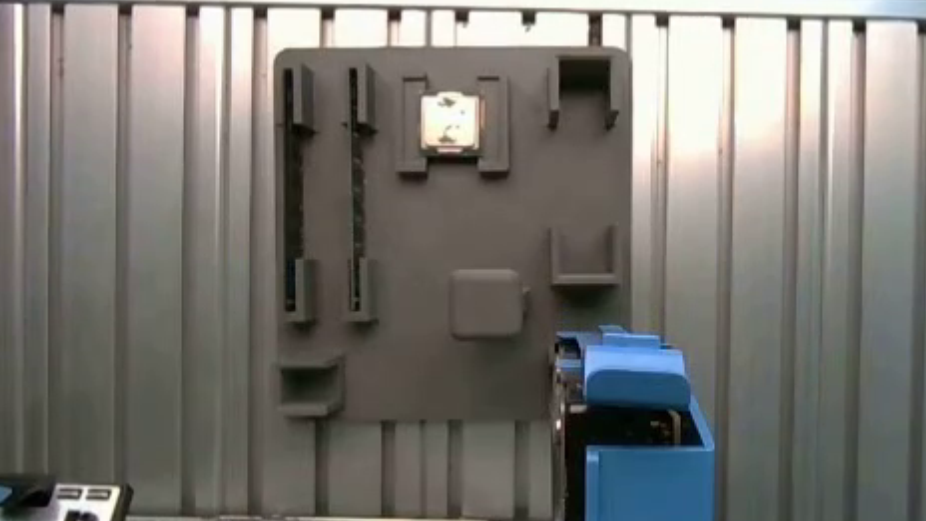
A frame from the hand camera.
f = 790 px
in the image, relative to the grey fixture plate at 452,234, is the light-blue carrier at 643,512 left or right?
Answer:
right
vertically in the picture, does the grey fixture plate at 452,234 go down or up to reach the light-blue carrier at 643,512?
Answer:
down
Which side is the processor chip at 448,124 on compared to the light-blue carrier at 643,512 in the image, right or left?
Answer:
left
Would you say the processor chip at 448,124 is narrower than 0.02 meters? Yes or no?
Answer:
no
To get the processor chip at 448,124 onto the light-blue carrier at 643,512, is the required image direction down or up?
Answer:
down
